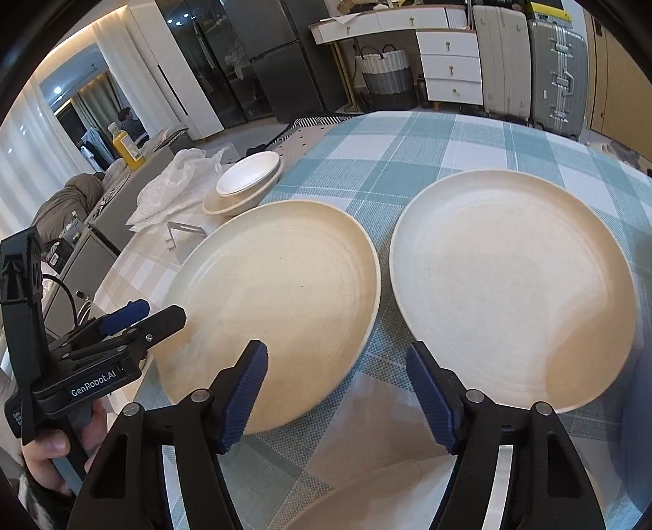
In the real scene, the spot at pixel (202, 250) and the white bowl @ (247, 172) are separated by 34 centimeters, point to point.
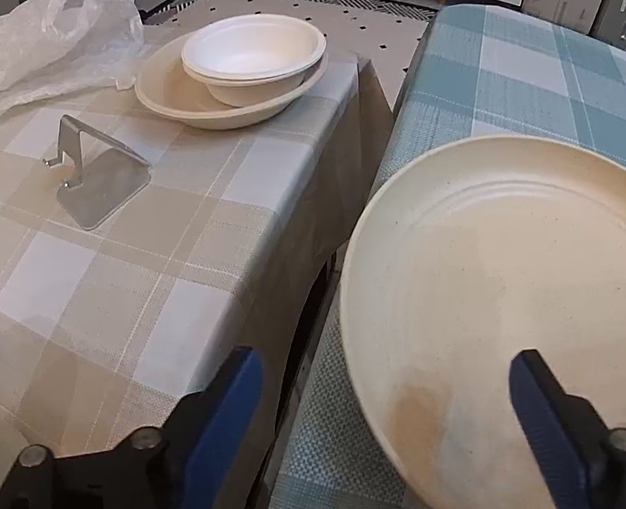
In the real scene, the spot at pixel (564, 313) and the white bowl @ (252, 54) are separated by 43 centimeters, point to point.
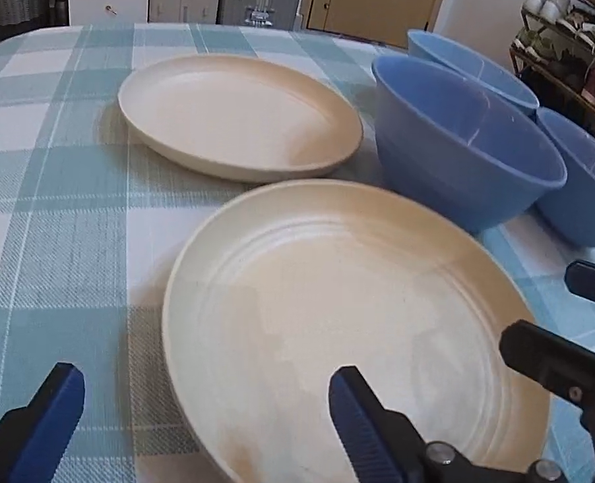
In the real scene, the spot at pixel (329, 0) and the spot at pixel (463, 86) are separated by 279 centimeters, point to point.
